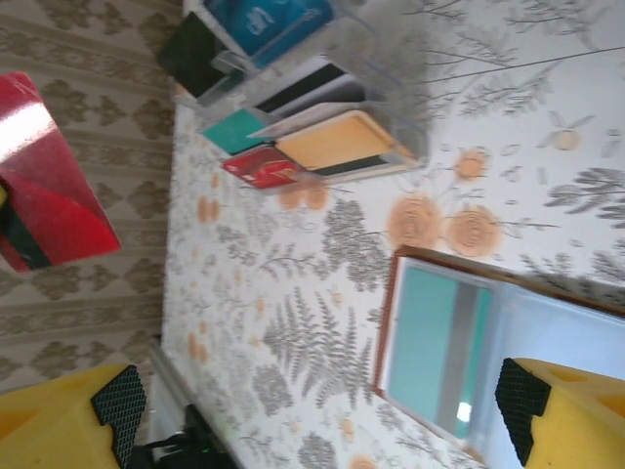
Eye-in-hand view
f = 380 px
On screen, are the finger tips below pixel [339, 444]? no
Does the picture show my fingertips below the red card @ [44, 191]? yes
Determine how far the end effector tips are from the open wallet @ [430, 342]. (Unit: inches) 5.9 in
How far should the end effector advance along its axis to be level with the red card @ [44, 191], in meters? 0.089 m
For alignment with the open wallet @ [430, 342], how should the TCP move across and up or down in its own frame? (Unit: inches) right by 2.7 in and down by 3.2 in
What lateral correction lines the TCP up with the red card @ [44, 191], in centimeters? left by 11.9 cm
